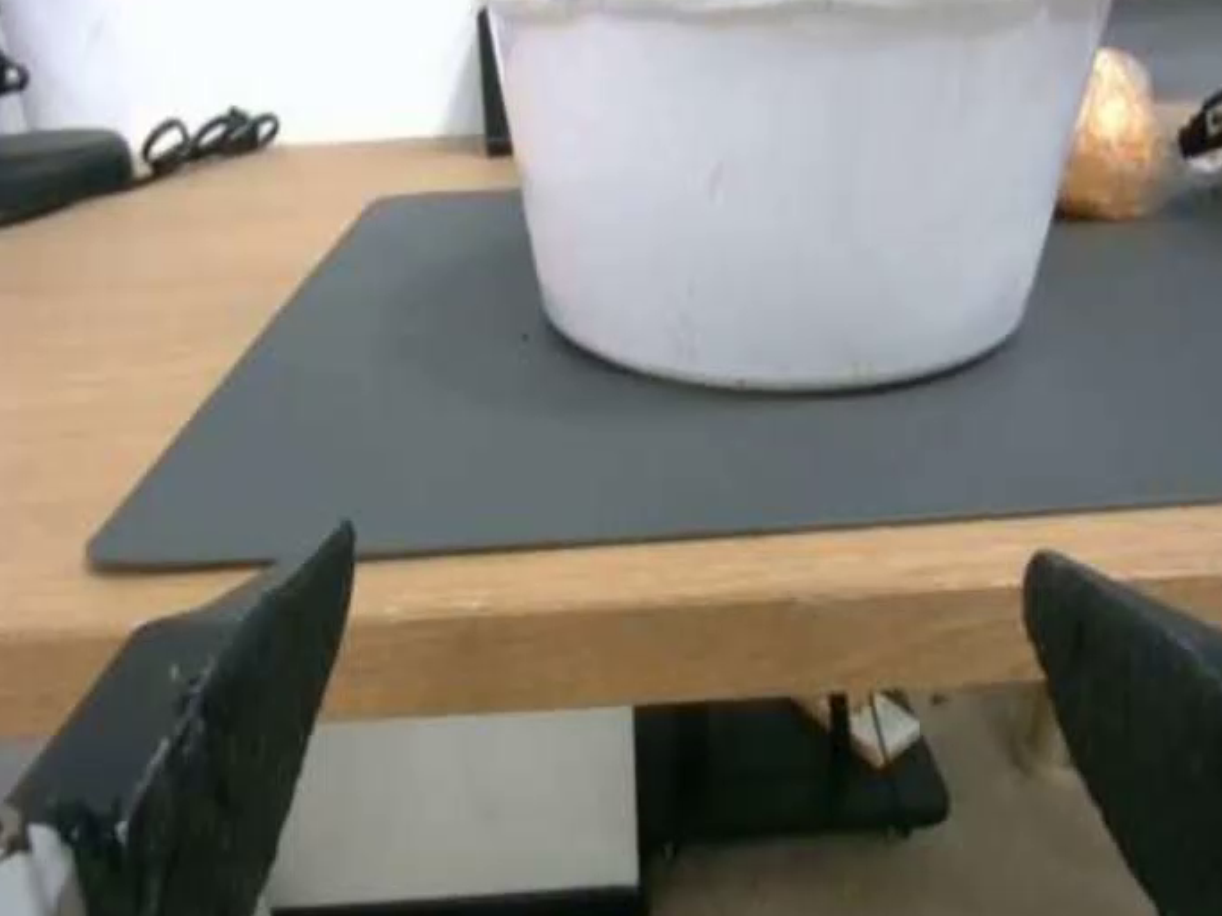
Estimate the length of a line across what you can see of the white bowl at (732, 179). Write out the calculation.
Actual span ≈ 18.5 cm
Edges: (522, 187), (1061, 169)
Span in pixels = √((1061 - 522)² + (187 - 169)²) = 539 px
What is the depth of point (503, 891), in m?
1.151
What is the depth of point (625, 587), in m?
0.239
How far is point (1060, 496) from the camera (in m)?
0.257
